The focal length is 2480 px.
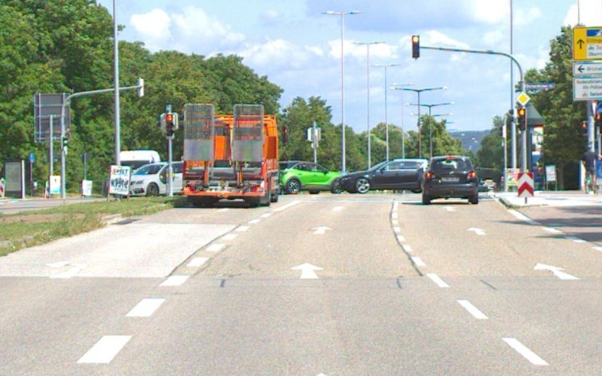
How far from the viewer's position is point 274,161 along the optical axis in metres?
76.3

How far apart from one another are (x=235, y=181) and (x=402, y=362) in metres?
57.3

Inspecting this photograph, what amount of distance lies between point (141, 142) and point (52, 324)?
54.6m

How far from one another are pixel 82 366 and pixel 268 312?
671cm

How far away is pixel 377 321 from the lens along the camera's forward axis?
2418 centimetres

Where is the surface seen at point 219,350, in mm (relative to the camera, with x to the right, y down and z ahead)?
(-673, 1336, 20531)

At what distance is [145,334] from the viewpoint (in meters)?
22.2

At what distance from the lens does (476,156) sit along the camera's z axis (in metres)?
77.2

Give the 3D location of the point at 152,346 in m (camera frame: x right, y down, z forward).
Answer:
(-1.23, 1.31, 20.67)

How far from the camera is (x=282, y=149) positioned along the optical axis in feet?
250

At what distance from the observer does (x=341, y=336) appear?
22.1m

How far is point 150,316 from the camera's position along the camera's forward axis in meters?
24.6

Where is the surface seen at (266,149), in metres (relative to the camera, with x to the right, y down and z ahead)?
(-1.04, -1.17, 76.16)

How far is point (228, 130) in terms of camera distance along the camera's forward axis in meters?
76.4

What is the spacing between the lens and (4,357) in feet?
64.4

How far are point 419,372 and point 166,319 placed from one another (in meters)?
6.31

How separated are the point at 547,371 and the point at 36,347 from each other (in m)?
4.43
